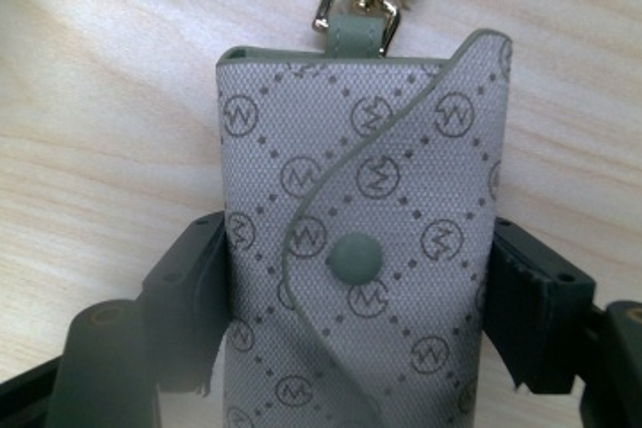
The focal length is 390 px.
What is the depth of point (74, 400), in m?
0.048
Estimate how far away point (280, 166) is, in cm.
7.2
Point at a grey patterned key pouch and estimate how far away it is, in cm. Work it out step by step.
Pixel: (362, 138)
Opposite edges: (227, 222), (493, 222)
Size in the image = 493 - 227 = 266 px
Real size ~ 5.2 cm
Distance from the camera = focal length * real size / size in the image = 390 * 5.2 / 266 = 7.6 cm
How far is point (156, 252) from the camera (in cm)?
11.1
